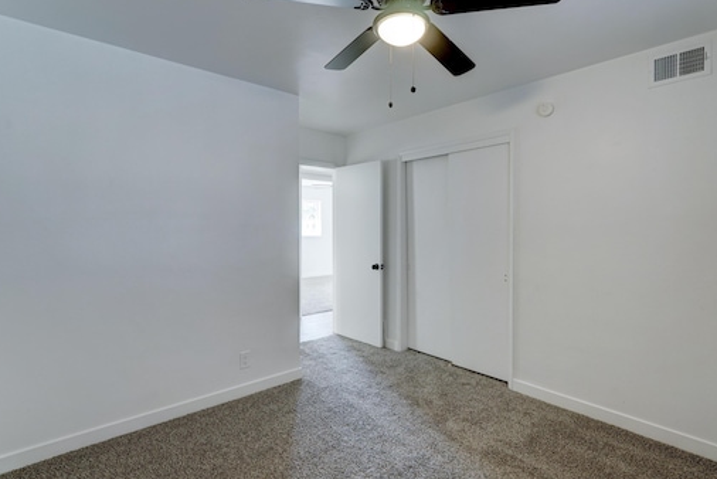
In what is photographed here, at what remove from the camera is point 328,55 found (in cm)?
247

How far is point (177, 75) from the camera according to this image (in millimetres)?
2717

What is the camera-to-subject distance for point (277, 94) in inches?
125

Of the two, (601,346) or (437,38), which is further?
(601,346)

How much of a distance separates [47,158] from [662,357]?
12.7 ft

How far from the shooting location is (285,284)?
3.27 meters

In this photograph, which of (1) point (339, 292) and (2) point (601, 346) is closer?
(2) point (601, 346)

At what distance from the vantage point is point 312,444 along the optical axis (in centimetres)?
237

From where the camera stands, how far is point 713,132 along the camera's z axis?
1.99m

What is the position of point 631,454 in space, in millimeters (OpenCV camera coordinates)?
(1608, 1256, 2134)

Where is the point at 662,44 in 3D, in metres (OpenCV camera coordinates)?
(1.88, -1.20, 2.14)

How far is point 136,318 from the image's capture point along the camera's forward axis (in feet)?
8.56

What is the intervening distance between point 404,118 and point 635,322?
270 centimetres

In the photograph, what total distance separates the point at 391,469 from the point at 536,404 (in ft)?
4.35

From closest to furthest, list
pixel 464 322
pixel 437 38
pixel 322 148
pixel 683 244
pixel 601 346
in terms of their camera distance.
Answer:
pixel 437 38 → pixel 683 244 → pixel 601 346 → pixel 464 322 → pixel 322 148

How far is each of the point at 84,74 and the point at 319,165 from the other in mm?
2380

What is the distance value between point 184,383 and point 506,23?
3.12m

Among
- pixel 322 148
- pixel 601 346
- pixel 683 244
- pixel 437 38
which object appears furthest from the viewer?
pixel 322 148

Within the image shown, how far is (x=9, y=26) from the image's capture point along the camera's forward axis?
7.13 feet

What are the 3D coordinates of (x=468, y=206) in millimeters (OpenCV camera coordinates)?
(1012, -309, 3349)

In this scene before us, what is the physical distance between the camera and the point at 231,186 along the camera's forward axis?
299 centimetres

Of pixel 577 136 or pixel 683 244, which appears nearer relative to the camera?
pixel 683 244

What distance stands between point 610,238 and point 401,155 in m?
2.13
